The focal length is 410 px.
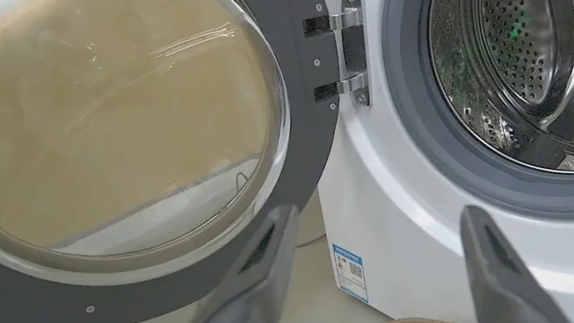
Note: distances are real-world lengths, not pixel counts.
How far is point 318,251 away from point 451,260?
44.6 centimetres

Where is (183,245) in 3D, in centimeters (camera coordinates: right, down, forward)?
(-9.9, 8.3, 41.8)

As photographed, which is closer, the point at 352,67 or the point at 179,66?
the point at 179,66

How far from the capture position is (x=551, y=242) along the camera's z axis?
0.383m

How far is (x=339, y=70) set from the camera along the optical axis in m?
0.486

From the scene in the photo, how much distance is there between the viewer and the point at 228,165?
16.47 inches

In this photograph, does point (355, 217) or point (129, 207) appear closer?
point (129, 207)

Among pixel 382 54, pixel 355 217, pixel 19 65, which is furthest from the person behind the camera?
pixel 355 217

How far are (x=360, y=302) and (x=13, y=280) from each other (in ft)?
1.750

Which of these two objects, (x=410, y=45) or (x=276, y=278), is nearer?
(x=276, y=278)

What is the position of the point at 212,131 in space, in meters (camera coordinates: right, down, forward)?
(-0.067, -0.027, 0.407)

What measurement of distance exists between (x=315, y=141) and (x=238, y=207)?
4.96 inches

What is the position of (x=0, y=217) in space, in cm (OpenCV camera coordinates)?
(-22.8, 4.7, 36.9)

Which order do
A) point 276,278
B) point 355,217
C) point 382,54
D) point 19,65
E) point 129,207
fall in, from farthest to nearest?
point 355,217
point 382,54
point 129,207
point 19,65
point 276,278

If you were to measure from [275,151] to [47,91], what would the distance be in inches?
7.46

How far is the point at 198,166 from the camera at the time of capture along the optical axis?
0.412 m

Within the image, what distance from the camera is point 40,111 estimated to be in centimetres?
36.0

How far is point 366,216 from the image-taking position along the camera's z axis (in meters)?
0.588

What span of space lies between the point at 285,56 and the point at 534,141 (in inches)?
20.25

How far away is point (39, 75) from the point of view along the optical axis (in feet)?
1.161

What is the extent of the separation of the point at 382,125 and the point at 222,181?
0.215 m

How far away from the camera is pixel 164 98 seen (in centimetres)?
38.7

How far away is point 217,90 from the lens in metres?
0.399
